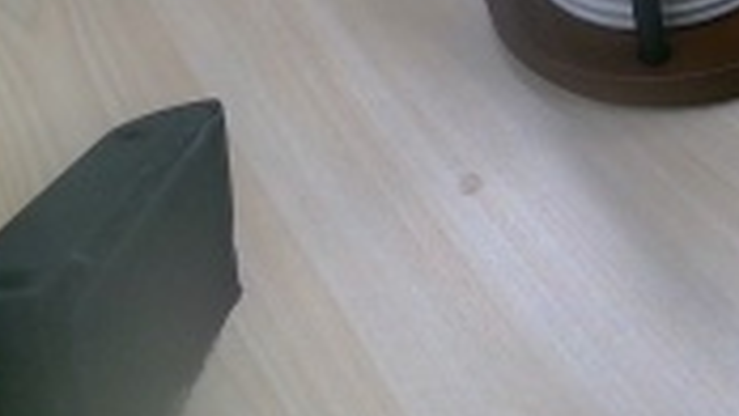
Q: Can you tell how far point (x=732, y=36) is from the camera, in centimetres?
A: In camera coordinates, point (x=732, y=36) has a depth of 21.2 centimetres.
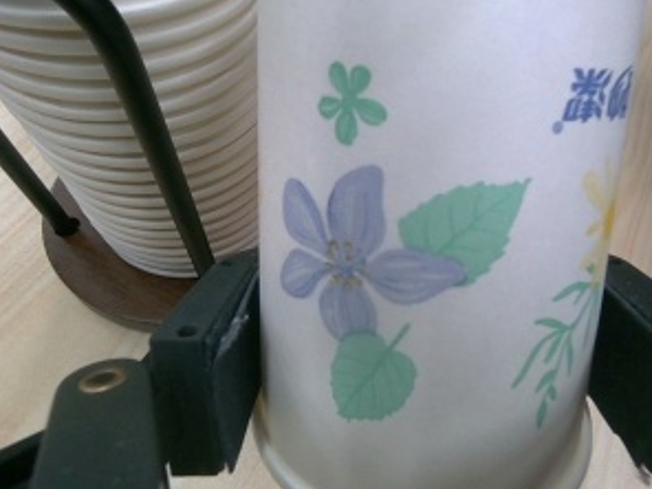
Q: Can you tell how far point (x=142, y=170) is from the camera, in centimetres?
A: In camera coordinates, point (x=142, y=170) has a depth of 12.8 centimetres.
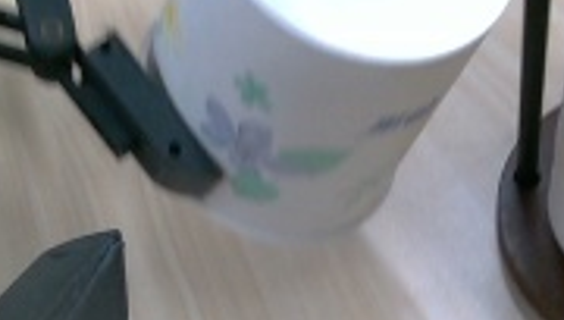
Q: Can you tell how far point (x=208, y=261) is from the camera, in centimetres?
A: In camera coordinates, point (x=208, y=261) has a depth of 24.6 centimetres.
